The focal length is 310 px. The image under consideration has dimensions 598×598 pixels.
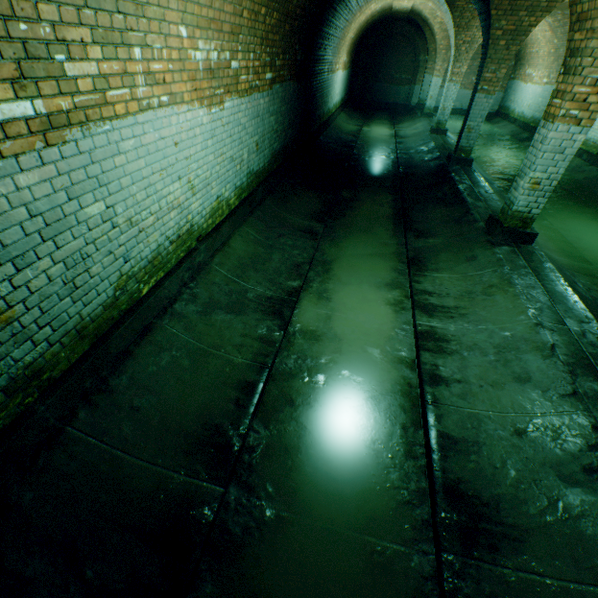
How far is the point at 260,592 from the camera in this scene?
6.84 ft

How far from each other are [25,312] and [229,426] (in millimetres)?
1806

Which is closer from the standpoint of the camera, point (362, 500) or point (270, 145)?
point (362, 500)

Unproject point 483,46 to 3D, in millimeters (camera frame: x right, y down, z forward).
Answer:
(4731, -6490, 7861)

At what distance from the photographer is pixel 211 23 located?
11.3ft

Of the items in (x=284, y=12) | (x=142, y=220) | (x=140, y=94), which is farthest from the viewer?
(x=284, y=12)

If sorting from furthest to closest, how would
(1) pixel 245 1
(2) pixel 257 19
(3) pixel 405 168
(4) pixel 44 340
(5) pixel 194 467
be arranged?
1. (3) pixel 405 168
2. (2) pixel 257 19
3. (1) pixel 245 1
4. (5) pixel 194 467
5. (4) pixel 44 340

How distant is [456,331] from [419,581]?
2657 millimetres

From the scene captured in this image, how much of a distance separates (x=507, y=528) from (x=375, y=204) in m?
6.76

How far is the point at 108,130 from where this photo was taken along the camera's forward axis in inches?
96.9

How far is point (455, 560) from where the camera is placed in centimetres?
218

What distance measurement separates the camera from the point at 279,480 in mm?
2633

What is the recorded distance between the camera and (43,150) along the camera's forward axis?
2.00 m

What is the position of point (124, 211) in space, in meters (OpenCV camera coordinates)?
(-1.61, -0.81, 2.81)

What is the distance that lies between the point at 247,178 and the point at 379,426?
466 centimetres

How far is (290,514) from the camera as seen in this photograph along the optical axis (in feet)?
8.02

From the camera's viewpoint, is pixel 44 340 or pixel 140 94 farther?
pixel 140 94

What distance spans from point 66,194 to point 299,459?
9.30ft

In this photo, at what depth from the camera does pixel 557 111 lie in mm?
4301

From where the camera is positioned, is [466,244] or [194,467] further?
[466,244]

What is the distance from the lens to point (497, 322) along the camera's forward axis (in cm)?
394

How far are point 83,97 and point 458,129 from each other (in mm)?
20436

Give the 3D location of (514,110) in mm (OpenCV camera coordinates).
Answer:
(12122, -10576, 17224)
